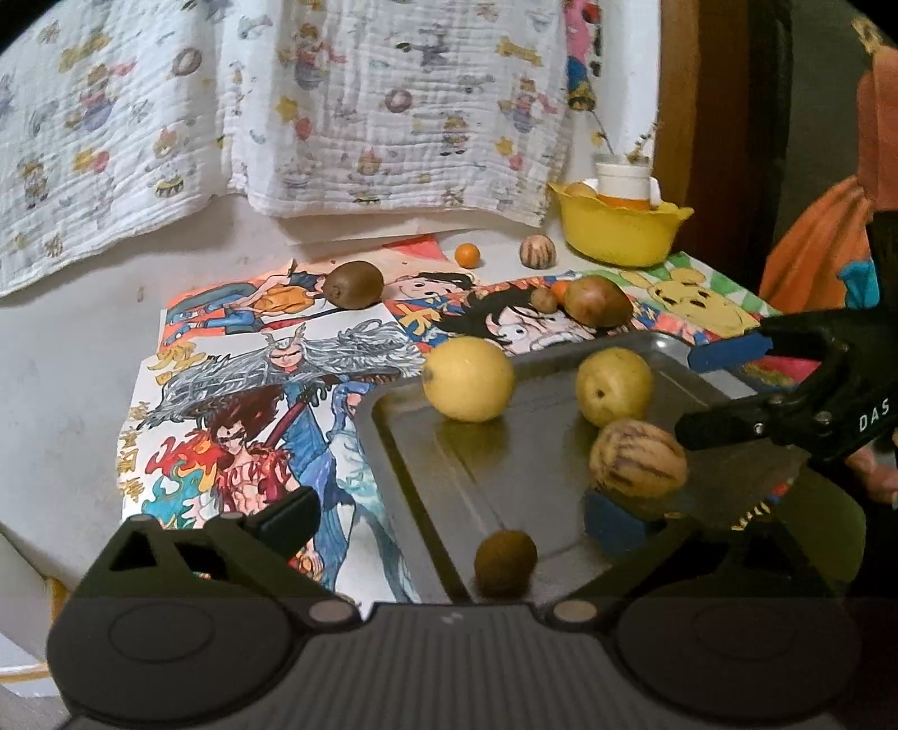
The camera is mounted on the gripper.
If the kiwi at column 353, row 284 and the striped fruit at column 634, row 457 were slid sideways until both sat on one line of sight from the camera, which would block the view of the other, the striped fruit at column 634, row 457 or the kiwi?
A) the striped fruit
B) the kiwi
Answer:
A)
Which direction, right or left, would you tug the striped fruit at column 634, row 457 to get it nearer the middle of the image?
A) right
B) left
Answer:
B)
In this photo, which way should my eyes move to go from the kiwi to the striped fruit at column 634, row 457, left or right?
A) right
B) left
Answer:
A)
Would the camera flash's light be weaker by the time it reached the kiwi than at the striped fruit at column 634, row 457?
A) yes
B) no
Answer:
A)
